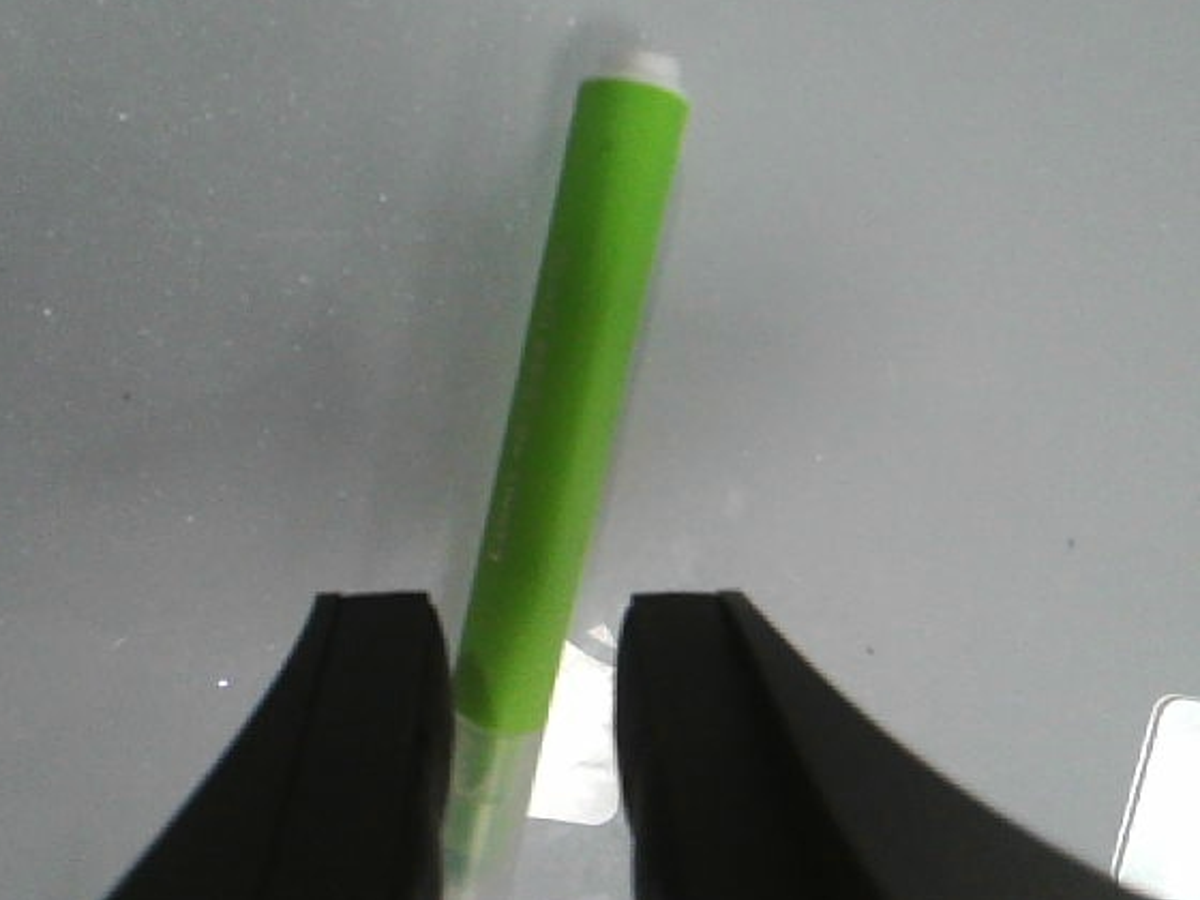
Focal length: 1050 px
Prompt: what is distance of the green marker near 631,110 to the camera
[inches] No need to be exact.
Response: I'd say 6 inches.

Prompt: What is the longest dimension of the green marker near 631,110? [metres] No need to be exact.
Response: I make the green marker near 631,110 about 0.10 metres.

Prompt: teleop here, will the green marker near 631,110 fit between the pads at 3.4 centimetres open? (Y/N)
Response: Y

